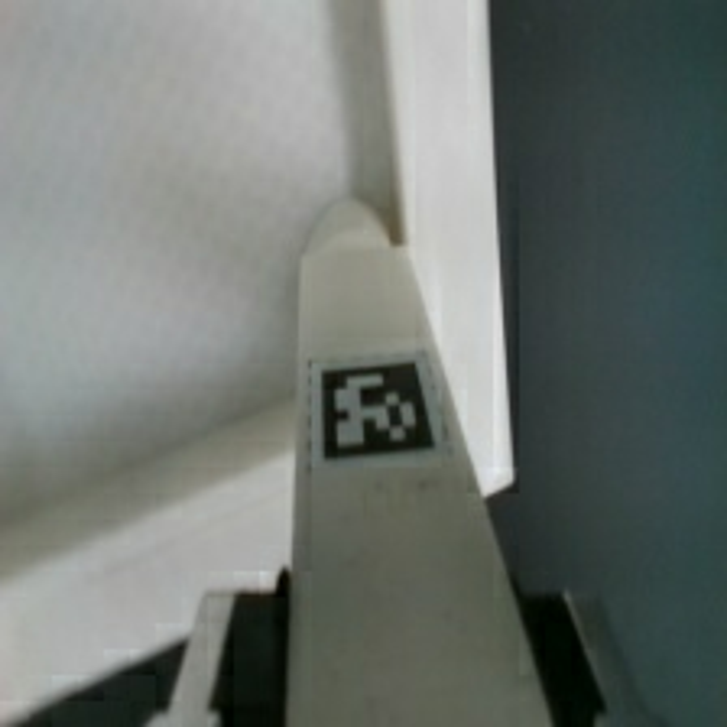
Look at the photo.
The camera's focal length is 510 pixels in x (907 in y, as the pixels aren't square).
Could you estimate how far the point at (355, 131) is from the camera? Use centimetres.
17.2 centimetres.

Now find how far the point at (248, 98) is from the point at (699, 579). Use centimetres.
22.2 centimetres.

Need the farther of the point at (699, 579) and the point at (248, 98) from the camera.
The point at (699, 579).

